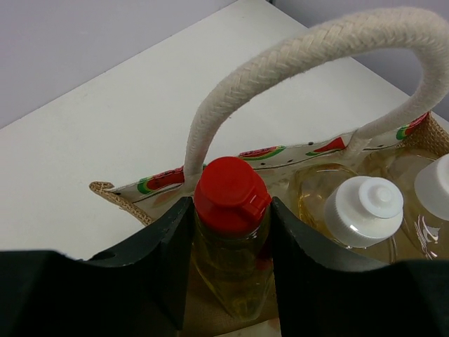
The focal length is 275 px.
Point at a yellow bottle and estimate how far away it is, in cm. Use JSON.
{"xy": [231, 274], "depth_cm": 14.4}
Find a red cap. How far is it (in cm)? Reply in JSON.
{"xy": [232, 193], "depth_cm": 10.7}
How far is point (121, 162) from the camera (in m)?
0.336
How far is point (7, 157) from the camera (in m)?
0.340
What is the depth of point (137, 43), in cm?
41.1
